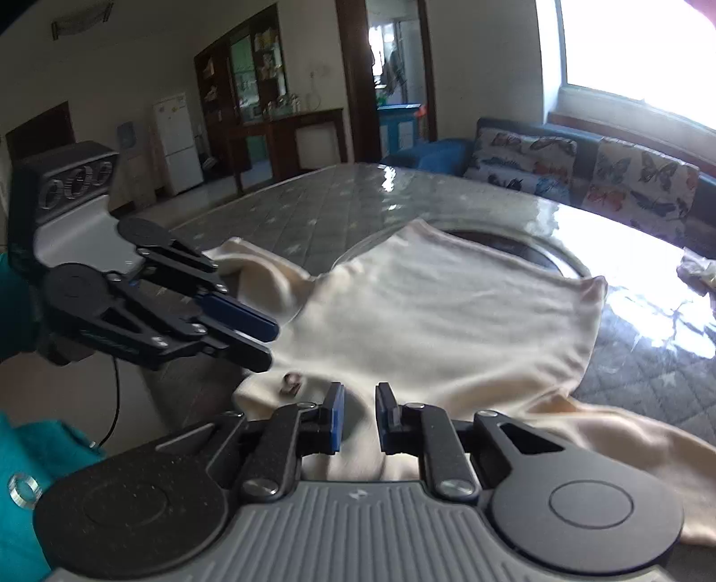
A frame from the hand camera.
Which is closest to the camera between the butterfly-print sofa at (x=582, y=175) and the spot at (x=507, y=102)? -> Looks like the butterfly-print sofa at (x=582, y=175).
How far does the butterfly-print sofa at (x=582, y=175) sit from the spot at (x=235, y=352), in m? -> approx 1.95 m
What's the camera's distance to the spot at (x=164, y=125), in m? -> About 3.43 m.
Checking: how far is the spot at (x=305, y=134) from my camera right now, in m? -> 2.94 m, roughly.
Can you tell me whether the spot at (x=235, y=352) or the garment at (x=448, y=323) is closer to the camera? -> Closer: the spot at (x=235, y=352)
How far away from the viewer does the spot at (x=613, y=131) sit, in m? -> Maybe 1.42 m.
